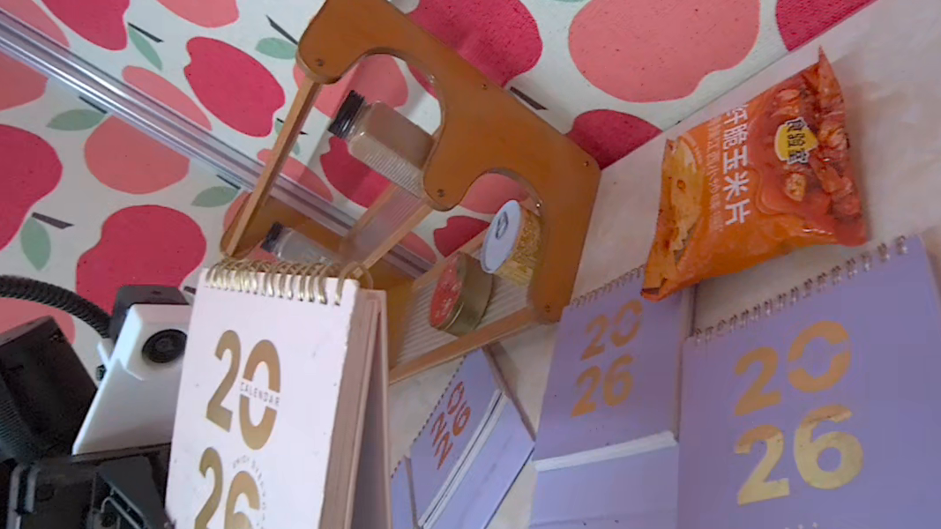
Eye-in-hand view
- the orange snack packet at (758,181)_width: 12.6 centimeters
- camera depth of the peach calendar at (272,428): 19.7 centimeters
